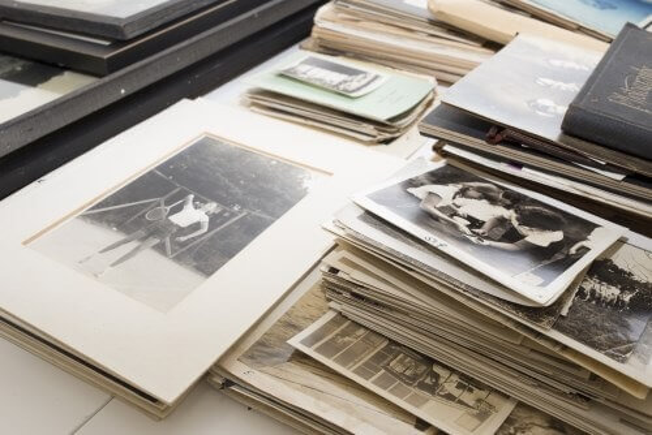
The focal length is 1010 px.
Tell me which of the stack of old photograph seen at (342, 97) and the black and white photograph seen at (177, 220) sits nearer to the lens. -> black and white photograph
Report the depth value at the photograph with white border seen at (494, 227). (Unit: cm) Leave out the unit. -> 73.7
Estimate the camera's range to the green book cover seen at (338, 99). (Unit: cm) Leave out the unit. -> 99.4
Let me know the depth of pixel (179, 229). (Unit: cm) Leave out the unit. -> 82.4
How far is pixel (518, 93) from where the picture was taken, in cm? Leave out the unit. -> 87.4
